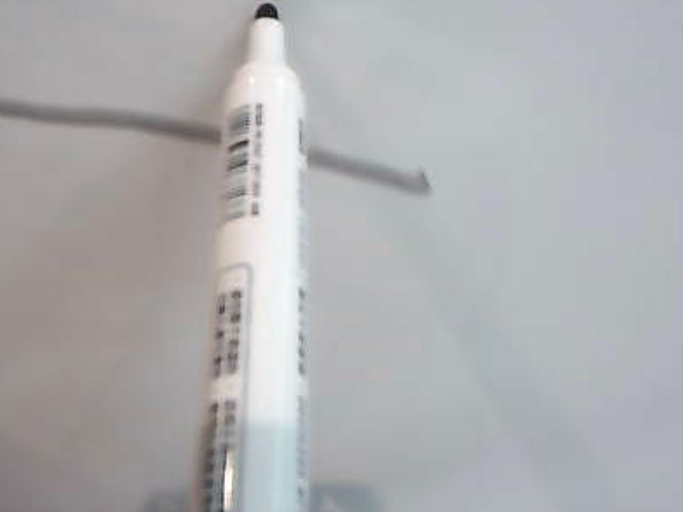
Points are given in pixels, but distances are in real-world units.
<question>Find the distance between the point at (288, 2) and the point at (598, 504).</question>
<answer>143 mm.</answer>
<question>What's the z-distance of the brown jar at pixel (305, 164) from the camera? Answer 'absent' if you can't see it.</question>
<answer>absent</answer>
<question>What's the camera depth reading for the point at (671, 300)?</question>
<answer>167 mm.</answer>
